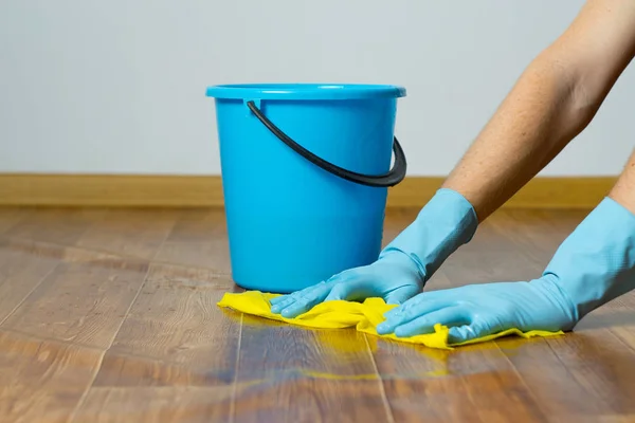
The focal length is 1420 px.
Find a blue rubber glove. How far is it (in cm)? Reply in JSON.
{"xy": [396, 260], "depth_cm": 185.5}
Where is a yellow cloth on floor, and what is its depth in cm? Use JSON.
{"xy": [355, 319], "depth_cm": 175.0}
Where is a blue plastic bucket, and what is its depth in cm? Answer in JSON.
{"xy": [305, 179], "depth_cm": 189.6}
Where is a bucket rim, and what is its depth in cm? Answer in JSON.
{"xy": [305, 91], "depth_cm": 185.8}
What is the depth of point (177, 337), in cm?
170.9
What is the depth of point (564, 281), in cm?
171.2
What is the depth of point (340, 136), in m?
1.889
